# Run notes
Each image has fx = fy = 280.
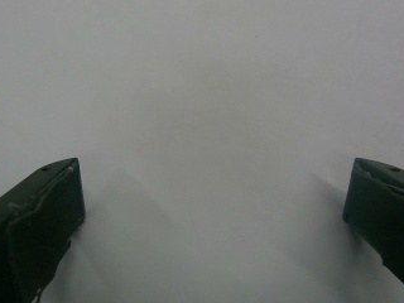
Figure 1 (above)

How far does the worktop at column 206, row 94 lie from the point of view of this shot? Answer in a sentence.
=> The worktop at column 206, row 94 sits 12.7cm from the camera.
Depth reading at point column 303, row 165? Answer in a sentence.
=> In camera coordinates, point column 303, row 165 has a depth of 11.1cm.
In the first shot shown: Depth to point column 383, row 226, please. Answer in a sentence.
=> The distance from the camera to point column 383, row 226 is 7.2cm.
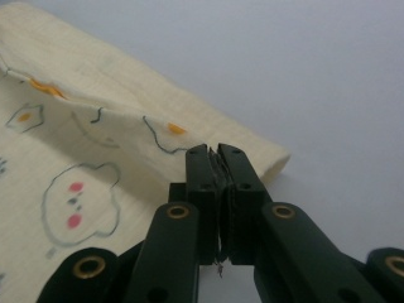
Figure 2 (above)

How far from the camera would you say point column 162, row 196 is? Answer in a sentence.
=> Measured from the camera, point column 162, row 196 is 16.0cm away.
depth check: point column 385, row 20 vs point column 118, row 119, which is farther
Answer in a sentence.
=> Between point column 385, row 20 and point column 118, row 119, the greater distance from the camera belongs to point column 385, row 20.
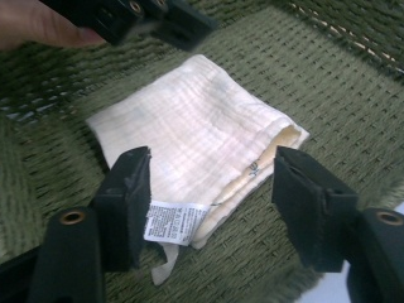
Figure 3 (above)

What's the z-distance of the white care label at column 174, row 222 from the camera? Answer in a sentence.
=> Relative to the camera, the white care label at column 174, row 222 sits at a depth of 19.2cm.
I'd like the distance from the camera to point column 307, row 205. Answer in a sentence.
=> Measured from the camera, point column 307, row 205 is 7.9cm away.
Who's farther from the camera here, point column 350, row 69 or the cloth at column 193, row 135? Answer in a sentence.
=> Of point column 350, row 69 and the cloth at column 193, row 135, the one sitting further away is point column 350, row 69.
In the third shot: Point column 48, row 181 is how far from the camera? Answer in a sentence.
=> The camera's distance to point column 48, row 181 comes out to 23.7cm.
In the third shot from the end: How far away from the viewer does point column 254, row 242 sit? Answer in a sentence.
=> From the lens, point column 254, row 242 is about 9.7cm away.
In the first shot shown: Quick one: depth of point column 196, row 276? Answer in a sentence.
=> Looking through the camera, point column 196, row 276 is about 9.1cm away.
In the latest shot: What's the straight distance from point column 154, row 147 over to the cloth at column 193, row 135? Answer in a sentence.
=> distance from point column 154, row 147 to the cloth at column 193, row 135 is roughly 3.5cm
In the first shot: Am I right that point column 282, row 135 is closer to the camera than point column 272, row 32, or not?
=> yep
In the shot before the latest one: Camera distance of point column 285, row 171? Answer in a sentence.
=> The camera's distance to point column 285, row 171 comes out to 17.3cm.
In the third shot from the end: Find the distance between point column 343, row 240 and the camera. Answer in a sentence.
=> The range from the camera to point column 343, row 240 is 9.9cm.
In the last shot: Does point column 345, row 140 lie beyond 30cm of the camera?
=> nope
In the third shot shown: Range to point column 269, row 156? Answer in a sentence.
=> The estimated depth of point column 269, row 156 from the camera is 21.8cm.
